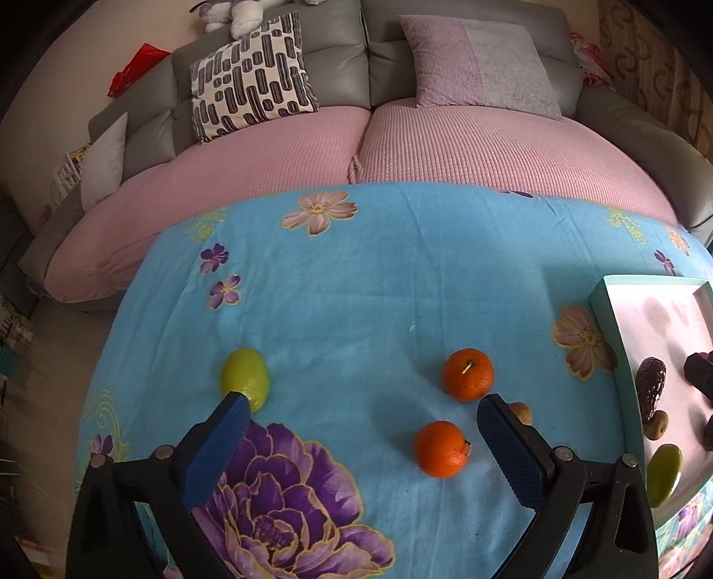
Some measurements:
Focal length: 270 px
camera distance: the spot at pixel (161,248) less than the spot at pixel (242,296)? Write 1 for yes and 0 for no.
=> 0
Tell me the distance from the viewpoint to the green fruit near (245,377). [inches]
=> 7.0 in
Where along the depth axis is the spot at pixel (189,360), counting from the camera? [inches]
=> 8.5 in
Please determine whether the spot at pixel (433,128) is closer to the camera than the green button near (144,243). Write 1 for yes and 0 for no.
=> The camera can't see the green button from here.
